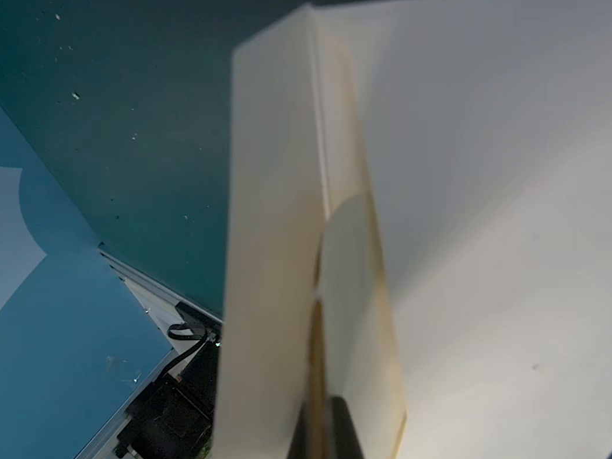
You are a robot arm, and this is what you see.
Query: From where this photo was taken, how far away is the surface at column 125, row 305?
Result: 721 mm
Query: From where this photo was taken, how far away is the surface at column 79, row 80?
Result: 296 mm
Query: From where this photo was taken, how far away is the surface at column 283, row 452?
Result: 96 mm
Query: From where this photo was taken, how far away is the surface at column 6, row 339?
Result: 600 mm
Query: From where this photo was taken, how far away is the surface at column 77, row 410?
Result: 721 mm
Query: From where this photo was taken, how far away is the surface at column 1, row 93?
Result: 445 mm
